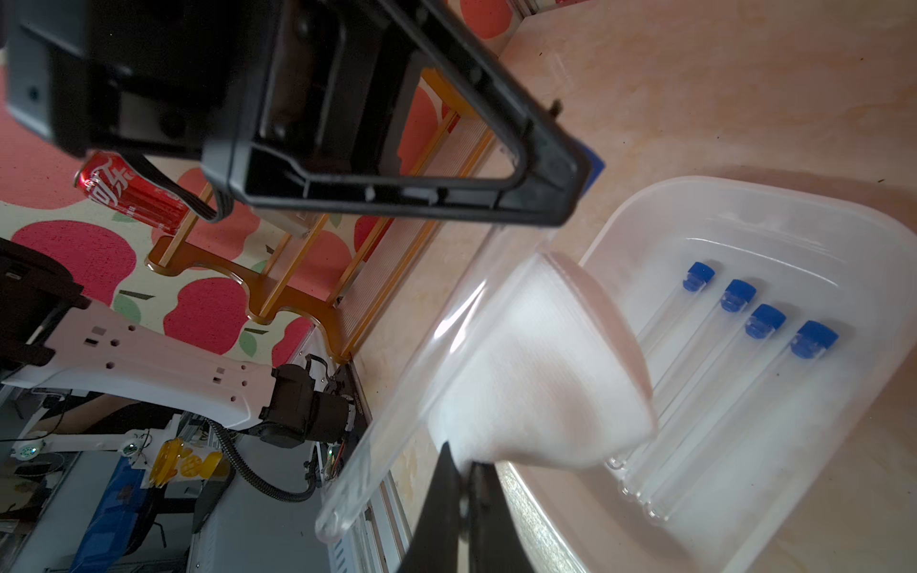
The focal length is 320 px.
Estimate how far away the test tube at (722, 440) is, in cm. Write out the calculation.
Physical size ~ 16.0 cm
Edges: (651, 520), (826, 326)
Size in the image = sqrt((826 - 651)**2 + (520 - 326)**2) = 261 px
Distance = focal length * physical size / size in the image = 320 * 16.0 / 261 = 19.6 cm
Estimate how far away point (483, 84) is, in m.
0.069
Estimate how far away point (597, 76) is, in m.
0.443
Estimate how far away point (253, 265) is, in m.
0.643
